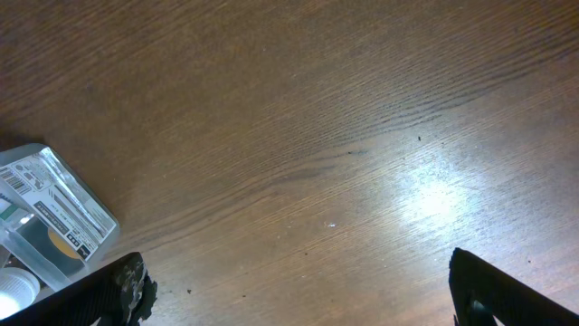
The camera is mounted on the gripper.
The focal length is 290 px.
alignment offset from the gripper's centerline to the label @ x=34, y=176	left 198 mm and down 33 mm
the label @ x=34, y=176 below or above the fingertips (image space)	above
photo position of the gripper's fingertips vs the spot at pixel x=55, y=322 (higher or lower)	higher
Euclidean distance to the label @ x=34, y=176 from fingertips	238 mm
